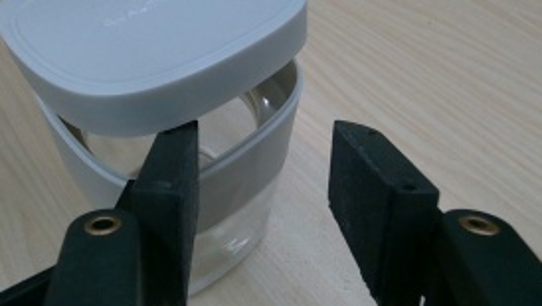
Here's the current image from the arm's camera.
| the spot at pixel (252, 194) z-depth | 5.6 inches. |
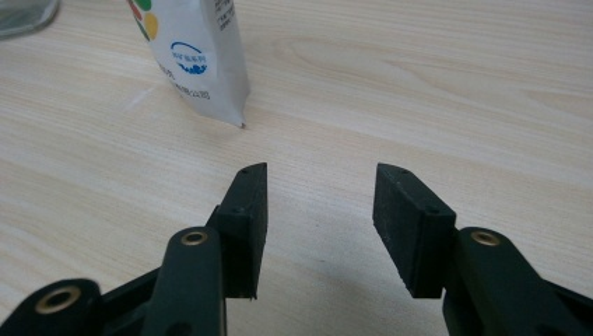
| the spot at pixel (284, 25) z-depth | 9.3 inches. |
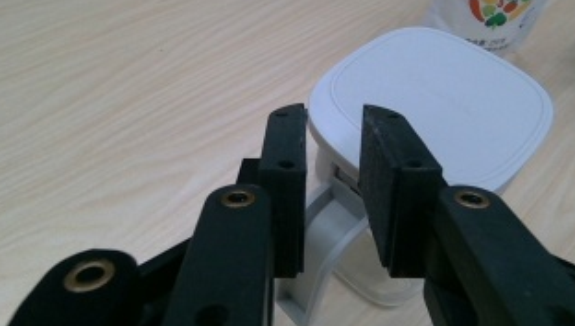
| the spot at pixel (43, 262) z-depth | 8.9 inches. |
